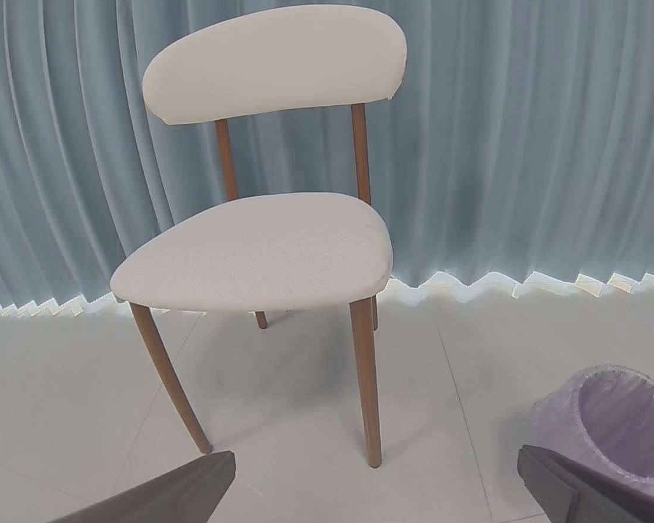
Compare the depth of the point at (490, 314) and the point at (260, 64). Which is farther? The point at (490, 314)
what depth is the point at (234, 512) at Roughly 462 mm
The point at (401, 457) is less than 700 mm from camera, true? Yes
Tell me how far it is between the point at (166, 55) and the point at (260, 64). Roughly 179 mm
